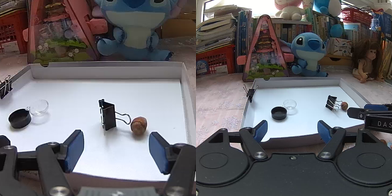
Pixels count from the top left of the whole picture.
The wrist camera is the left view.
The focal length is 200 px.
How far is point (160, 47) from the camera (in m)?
0.46
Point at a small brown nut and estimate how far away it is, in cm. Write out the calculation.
Position in the image: (138, 126)
Endpoints: (138, 116), (138, 136)
Size in the image = 136 − 116 = 20 px
Real size ≈ 2.4 cm
Distance from the camera = focal length × real size / size in the image = 200 × 2.4 / 20 = 24.0 cm
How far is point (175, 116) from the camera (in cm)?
25.2
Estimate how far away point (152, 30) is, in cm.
41.1
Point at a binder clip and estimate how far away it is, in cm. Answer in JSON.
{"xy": [108, 114], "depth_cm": 23.6}
